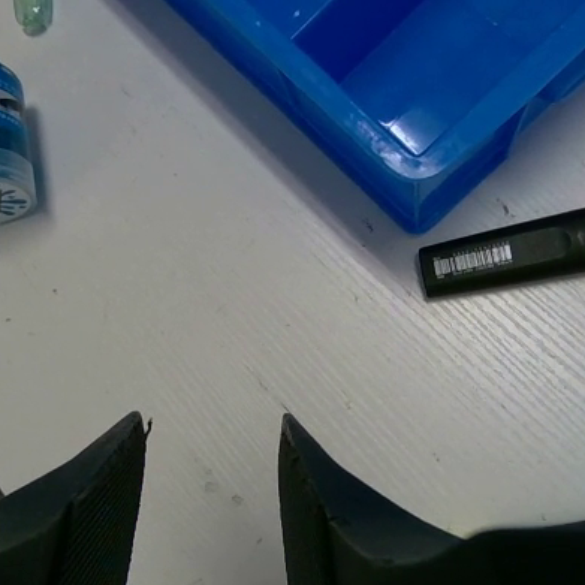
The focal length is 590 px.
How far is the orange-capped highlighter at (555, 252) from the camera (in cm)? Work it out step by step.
True size ≈ 2.5 cm
Edge pixels: (549, 217), (560, 274)
Size in the image = √((560 − 549)² + (274 − 217)²) = 58 px
Distance from the camera = focal length × true size / size in the image = 590 × 2.5 / 58 = 25.4 cm
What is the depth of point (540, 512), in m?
0.254
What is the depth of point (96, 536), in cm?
9.6
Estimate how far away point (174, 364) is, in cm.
31.0
